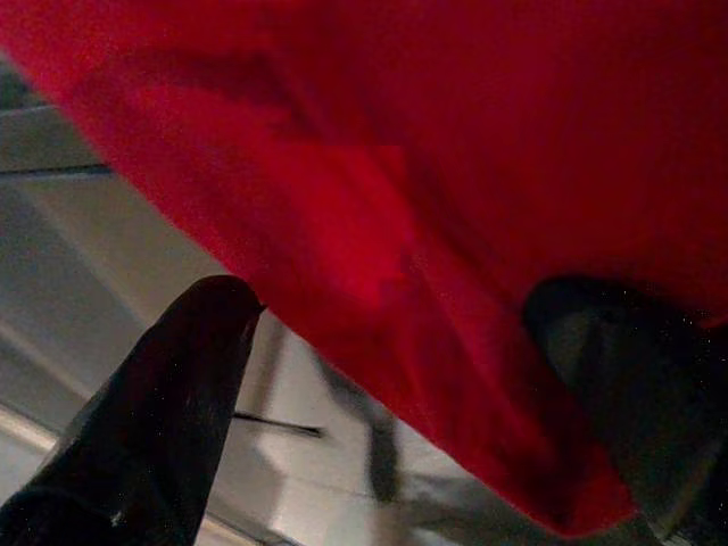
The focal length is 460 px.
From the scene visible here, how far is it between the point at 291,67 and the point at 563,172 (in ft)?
0.17

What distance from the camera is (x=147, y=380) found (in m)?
0.06

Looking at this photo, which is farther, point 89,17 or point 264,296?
point 264,296

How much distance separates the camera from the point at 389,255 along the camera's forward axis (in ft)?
0.32

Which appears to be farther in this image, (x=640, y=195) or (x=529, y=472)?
(x=529, y=472)

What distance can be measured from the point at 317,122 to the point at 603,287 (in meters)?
0.06

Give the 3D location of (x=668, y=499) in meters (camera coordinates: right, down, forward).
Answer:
(0.044, 0.034, 0.067)

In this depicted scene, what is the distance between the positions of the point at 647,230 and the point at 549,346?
28 millimetres

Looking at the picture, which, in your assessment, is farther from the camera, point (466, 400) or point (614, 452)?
point (466, 400)

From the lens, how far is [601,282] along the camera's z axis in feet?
0.28

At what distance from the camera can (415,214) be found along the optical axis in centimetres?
9.1

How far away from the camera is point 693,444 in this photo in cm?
6.2

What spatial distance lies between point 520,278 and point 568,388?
2.3cm

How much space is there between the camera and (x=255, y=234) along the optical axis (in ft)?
0.33

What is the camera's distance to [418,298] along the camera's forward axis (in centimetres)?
10.4

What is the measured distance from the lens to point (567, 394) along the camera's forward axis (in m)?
0.10

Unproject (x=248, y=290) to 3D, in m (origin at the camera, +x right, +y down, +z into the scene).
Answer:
(-0.022, 0.004, 0.088)

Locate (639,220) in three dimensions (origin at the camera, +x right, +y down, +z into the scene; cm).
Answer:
(5.0, -0.9, 8.3)

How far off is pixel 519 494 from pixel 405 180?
84 millimetres

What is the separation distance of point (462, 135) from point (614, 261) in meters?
0.04

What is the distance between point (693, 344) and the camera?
67mm
